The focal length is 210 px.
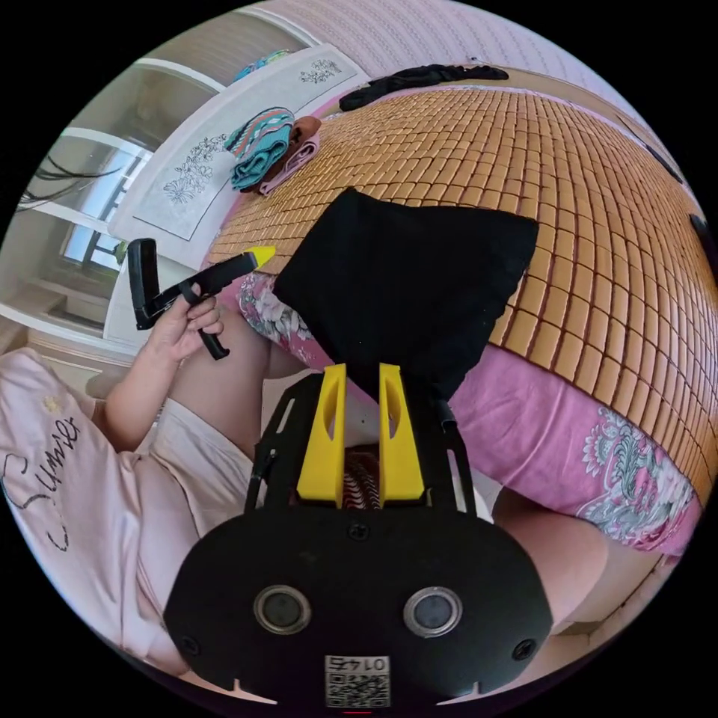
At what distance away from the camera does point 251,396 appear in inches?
15.79

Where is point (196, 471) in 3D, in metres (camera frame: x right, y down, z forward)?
(-0.244, 0.155, 0.230)

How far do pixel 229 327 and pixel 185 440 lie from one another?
10.32 inches

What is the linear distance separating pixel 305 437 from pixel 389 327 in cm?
15.5

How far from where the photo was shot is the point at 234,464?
285 millimetres

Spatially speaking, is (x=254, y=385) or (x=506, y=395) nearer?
(x=506, y=395)

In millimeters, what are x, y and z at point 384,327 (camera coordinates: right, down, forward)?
(24, -40, 210)

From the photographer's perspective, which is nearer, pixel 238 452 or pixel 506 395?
pixel 506 395

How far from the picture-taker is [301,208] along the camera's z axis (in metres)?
0.375

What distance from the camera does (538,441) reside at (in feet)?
0.464

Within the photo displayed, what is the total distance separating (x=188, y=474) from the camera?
0.217 meters

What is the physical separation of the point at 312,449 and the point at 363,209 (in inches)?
11.87

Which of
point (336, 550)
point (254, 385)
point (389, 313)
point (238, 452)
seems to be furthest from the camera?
point (254, 385)

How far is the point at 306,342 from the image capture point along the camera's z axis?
298 mm

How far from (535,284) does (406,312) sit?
0.136 metres

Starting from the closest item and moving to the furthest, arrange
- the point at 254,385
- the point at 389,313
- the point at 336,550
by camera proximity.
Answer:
1. the point at 336,550
2. the point at 389,313
3. the point at 254,385

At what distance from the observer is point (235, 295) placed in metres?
0.457

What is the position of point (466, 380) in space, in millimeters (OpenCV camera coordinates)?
(99, 12, 180)

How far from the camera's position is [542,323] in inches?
5.69

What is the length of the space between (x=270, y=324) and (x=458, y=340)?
1.055 ft

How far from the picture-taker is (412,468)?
2.54 inches

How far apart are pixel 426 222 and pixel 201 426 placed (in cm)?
44.0

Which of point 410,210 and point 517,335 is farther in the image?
point 410,210
